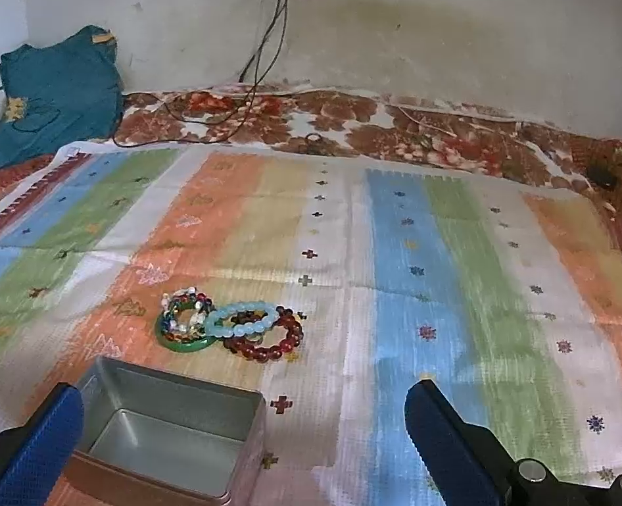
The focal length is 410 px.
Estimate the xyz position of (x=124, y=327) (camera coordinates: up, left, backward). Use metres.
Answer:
(-0.080, 0.200, -0.399)

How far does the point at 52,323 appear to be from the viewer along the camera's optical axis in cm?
38.5

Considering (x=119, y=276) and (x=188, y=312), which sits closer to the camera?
(x=188, y=312)

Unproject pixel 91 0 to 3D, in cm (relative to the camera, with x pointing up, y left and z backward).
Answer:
(83.5, 66.3, -97.2)

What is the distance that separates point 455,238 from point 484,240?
0.055m

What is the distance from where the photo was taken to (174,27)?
3.328 feet

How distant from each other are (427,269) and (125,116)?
0.892m

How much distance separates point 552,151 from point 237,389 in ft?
3.303

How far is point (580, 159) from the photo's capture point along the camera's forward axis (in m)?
0.889

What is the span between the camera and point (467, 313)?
45.9cm

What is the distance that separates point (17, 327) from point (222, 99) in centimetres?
87.9

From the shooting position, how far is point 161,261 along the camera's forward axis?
1.657 feet

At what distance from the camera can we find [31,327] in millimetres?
374

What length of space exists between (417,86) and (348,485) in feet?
3.355

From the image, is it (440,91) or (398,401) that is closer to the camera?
(398,401)

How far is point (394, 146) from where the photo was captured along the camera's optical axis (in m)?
0.904

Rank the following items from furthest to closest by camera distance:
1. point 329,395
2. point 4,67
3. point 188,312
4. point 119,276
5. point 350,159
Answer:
1. point 4,67
2. point 350,159
3. point 119,276
4. point 188,312
5. point 329,395

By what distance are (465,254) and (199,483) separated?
1.541ft

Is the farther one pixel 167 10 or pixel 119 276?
pixel 167 10

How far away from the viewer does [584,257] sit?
60.0cm

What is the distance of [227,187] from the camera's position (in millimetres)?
688

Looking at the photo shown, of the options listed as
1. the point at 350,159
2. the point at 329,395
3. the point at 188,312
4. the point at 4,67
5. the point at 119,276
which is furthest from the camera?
the point at 4,67

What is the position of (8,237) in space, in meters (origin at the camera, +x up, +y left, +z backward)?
(0.033, 0.492, -0.531)
